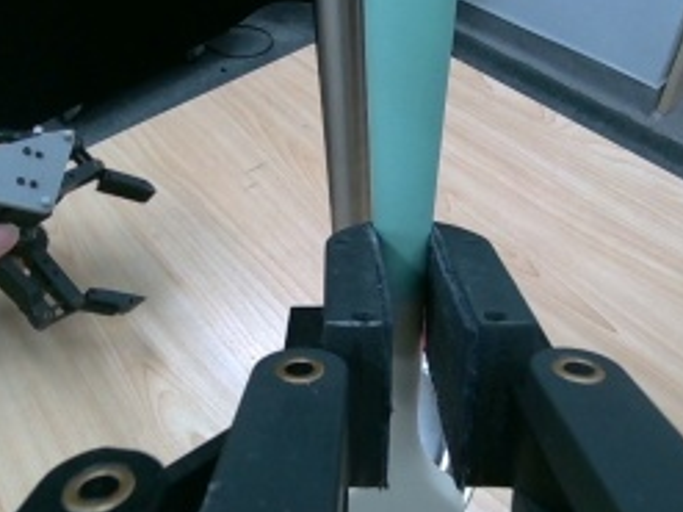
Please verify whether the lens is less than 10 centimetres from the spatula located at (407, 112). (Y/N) Y
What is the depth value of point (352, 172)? 21.3 centimetres
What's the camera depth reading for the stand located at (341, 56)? 17.9 centimetres
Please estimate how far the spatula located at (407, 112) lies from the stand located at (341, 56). 10.6 centimetres
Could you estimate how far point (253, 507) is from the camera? 5.1 centimetres
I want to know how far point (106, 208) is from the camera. 56.5 centimetres
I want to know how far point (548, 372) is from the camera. 6.9 centimetres
